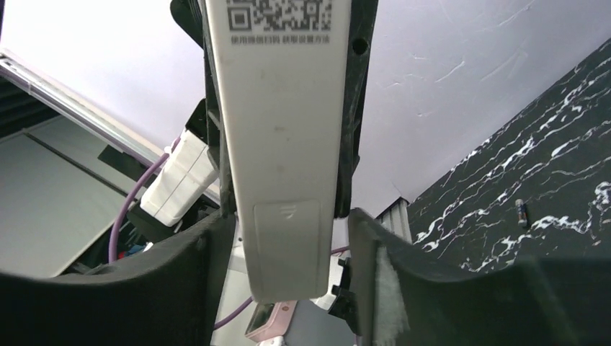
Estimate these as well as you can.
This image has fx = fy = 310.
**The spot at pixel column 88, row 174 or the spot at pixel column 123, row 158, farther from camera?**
spot at pixel column 88, row 174

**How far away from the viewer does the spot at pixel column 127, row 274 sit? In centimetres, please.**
6.9

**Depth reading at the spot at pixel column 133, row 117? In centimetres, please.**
73.9

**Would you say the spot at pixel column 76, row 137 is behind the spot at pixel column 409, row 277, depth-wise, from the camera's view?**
yep

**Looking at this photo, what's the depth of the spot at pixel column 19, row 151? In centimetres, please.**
278.7

